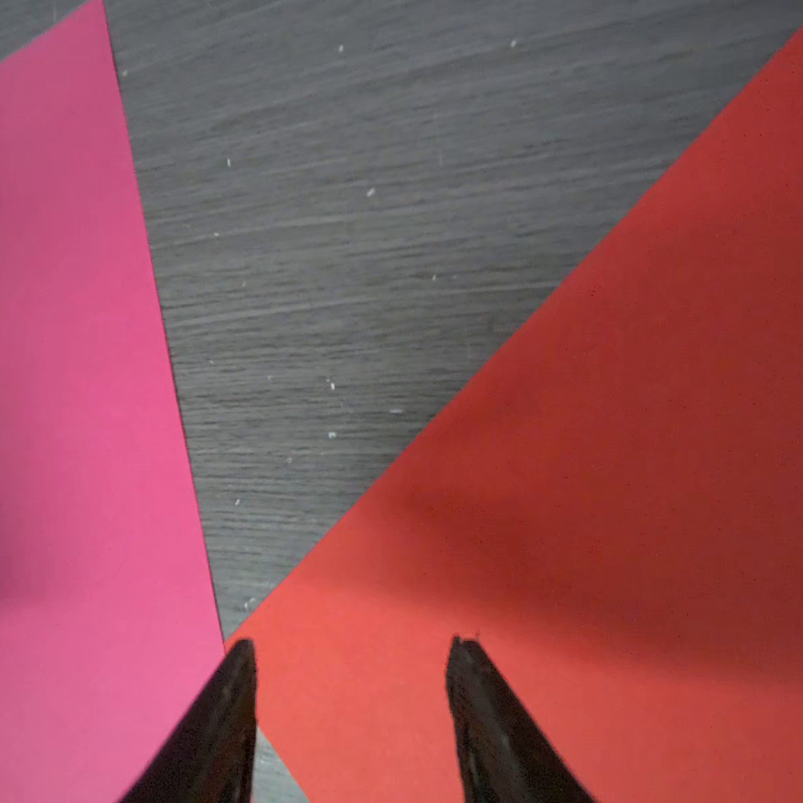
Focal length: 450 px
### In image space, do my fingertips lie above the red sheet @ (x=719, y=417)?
No.

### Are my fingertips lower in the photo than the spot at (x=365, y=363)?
Yes.

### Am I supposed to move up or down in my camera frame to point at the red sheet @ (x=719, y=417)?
Up.

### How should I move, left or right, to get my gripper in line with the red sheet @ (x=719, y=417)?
Right.

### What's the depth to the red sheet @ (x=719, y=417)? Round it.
11 centimetres.

